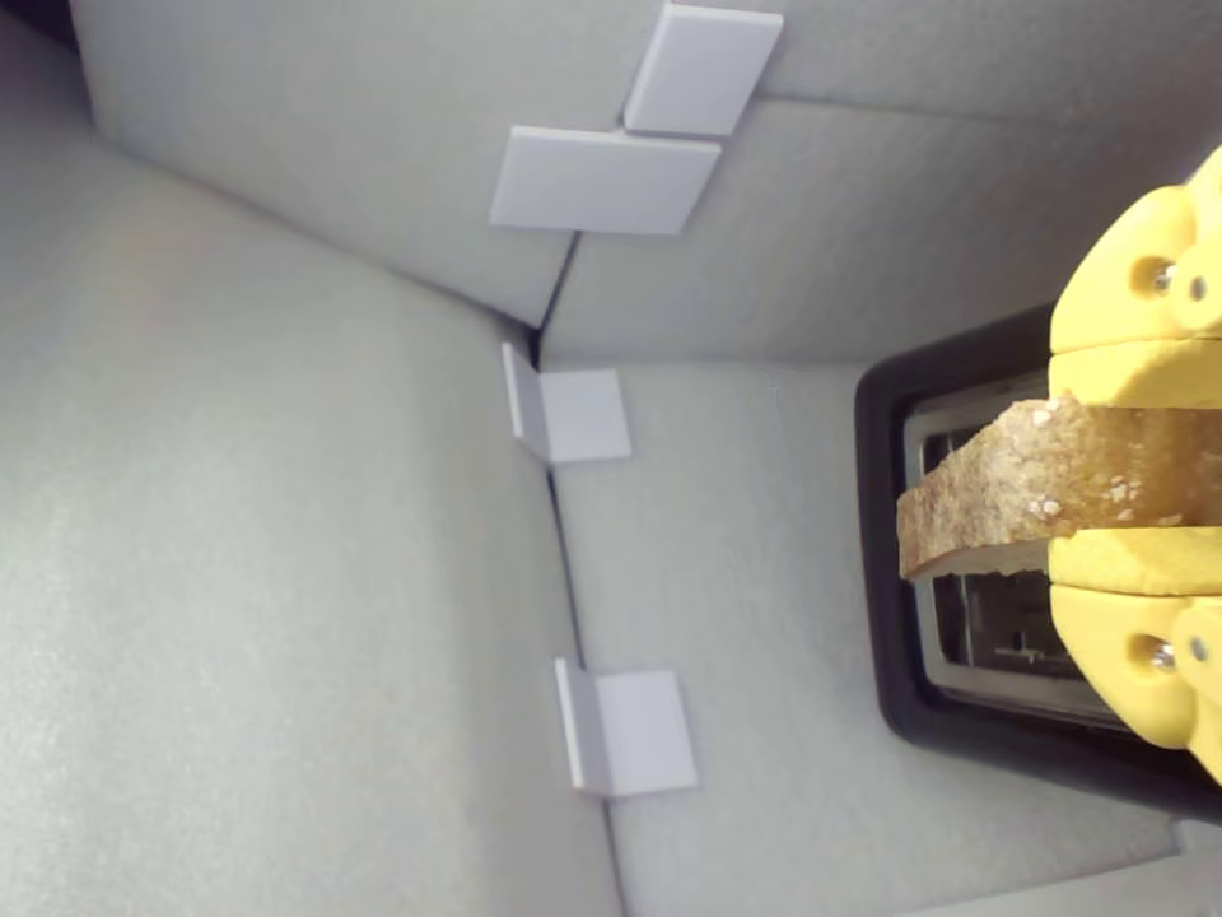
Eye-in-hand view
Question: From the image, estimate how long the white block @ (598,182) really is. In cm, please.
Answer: Estimated 12.5 centimeters.

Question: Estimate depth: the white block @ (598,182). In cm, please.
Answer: Maybe 56.4 centimeters.

